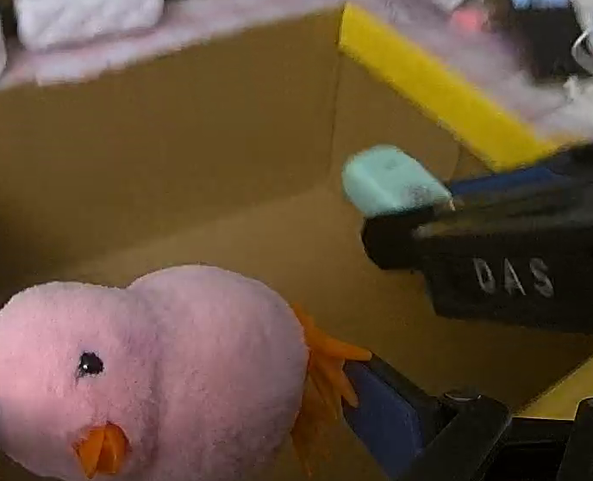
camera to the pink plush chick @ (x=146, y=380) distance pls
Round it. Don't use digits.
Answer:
eleven centimetres
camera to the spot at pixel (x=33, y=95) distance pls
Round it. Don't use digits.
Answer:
twenty-five centimetres
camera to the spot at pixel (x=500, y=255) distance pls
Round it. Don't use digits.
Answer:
twelve centimetres
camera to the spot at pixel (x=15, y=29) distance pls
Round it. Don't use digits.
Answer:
fifty centimetres
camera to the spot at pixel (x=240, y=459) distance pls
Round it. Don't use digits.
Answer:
twelve centimetres
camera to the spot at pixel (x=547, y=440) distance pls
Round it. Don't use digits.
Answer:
nine centimetres
